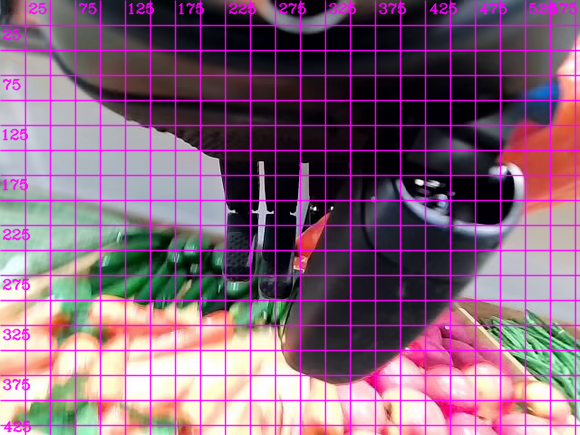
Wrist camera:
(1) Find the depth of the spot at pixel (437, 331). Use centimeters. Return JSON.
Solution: {"estimate_cm": 51.2}
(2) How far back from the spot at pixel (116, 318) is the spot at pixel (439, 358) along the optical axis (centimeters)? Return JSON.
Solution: {"estimate_cm": 7.6}
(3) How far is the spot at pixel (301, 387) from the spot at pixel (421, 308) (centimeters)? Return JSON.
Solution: {"estimate_cm": 28.3}
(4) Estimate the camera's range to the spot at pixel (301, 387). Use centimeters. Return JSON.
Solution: {"estimate_cm": 30.1}
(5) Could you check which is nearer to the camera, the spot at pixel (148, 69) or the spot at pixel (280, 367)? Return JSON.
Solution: {"estimate": "spot at pixel (148, 69)"}
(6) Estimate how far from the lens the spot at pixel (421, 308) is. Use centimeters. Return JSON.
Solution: {"estimate_cm": 6.5}
